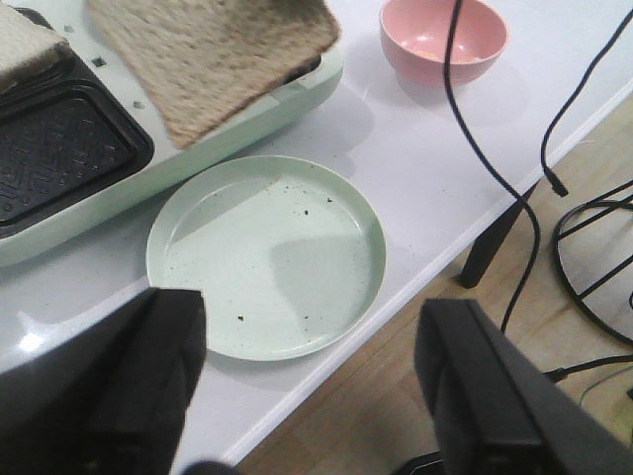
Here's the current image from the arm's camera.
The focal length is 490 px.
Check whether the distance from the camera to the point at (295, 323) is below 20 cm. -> No
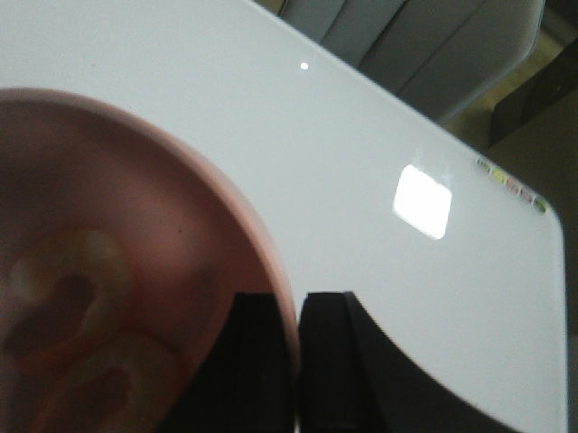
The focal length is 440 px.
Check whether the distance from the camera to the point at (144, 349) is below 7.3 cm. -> No
